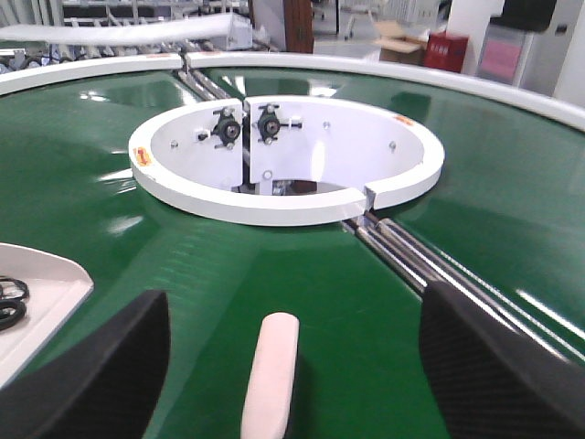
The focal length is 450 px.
Straight-line distance, the surface at (583, 208) to the surface at (99, 304) (metres)? Reply in plain English.
The surface at (583, 208) and the surface at (99, 304) are 0.819 metres apart.
What's the camera depth reading for the surface at (174, 113) (metres)? Reply in plain English.
In camera coordinates, the surface at (174, 113) has a depth of 1.026 metres.
distance camera the surface at (461, 123)
Answer in metres. Reply in plain English.
The surface at (461, 123) appears at a camera distance of 1.224 metres.
For this photo, is the surface at (99, 304) or the surface at (242, 107) closer to the camera? Reply in plain English.
Of the two, the surface at (99, 304) and the surface at (242, 107), the one nearest the camera is the surface at (99, 304).
dist the surface at (174, 113) to the surface at (461, 123) (metres)? Reply in plain English.
The vector from the surface at (174, 113) to the surface at (461, 123) has a length of 0.749 metres.
Along the viewing direction, how far away is the surface at (526, 114) (metres)? Reply in plain English.
From where the picture was taken, the surface at (526, 114) is about 1.304 metres away.
Let me know the depth of the surface at (583, 208). Answer in metres. Reply in plain English.
Seen from the camera, the surface at (583, 208) lies at a depth of 0.828 metres.
